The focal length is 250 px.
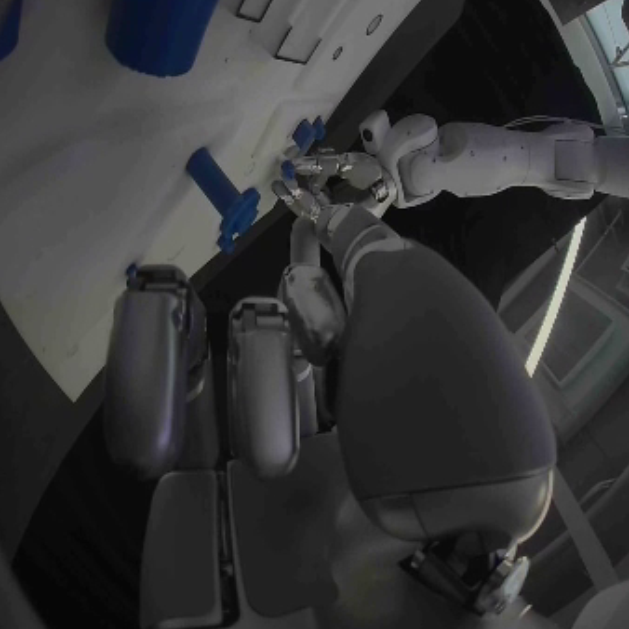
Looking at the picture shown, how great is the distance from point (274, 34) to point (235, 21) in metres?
0.02

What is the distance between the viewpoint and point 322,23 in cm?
11.0

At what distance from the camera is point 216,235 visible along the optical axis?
29.9 centimetres

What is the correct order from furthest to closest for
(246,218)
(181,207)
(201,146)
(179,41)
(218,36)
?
(246,218) > (181,207) > (201,146) > (218,36) > (179,41)

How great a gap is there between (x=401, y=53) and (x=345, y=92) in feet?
0.59

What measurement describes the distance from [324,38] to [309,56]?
5.0cm

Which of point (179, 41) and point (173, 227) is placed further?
point (173, 227)

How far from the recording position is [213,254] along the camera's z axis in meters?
0.33

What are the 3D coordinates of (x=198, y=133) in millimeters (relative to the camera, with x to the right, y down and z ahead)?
(-70, -81, 122)

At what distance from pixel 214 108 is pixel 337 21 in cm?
11.3

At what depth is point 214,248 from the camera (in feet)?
1.07

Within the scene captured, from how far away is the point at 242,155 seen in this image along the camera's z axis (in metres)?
0.21

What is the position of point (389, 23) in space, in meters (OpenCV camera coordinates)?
(0.075, -0.266, 0.196)

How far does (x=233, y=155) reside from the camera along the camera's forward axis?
191 millimetres

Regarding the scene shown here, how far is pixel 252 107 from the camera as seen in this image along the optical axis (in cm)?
16.1

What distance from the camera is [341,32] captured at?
0.15 m

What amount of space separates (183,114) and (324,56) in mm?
132

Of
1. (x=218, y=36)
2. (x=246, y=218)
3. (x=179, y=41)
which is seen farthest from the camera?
(x=246, y=218)

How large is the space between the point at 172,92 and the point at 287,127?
15.9cm

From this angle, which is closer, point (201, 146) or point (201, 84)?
point (201, 84)

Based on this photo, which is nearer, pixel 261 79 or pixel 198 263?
pixel 261 79

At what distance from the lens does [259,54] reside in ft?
0.40

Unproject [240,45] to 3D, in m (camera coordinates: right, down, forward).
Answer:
(-0.046, -0.116, 0.104)
